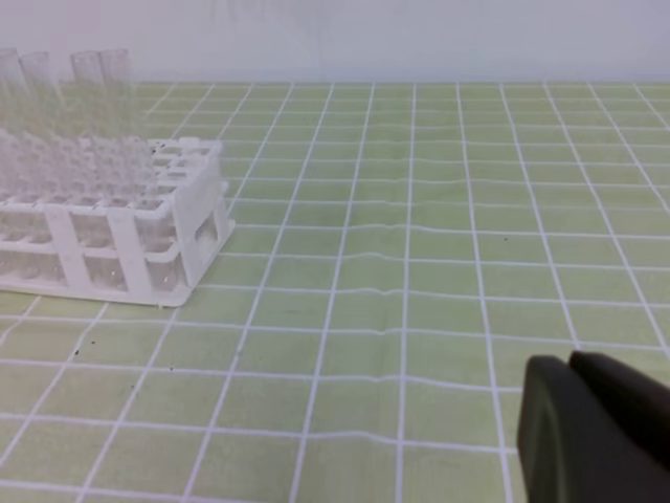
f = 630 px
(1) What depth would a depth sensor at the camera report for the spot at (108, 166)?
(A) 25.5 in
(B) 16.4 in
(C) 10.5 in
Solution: B
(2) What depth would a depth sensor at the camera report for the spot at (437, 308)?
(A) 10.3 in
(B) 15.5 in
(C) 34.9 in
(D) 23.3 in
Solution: B
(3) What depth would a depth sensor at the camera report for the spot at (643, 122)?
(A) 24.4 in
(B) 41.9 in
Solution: A
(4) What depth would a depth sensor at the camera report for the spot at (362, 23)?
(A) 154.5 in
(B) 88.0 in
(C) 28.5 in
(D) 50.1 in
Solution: C
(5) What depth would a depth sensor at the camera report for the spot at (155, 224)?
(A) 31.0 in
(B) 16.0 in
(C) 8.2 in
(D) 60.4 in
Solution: B
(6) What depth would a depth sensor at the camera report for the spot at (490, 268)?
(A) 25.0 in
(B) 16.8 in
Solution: B
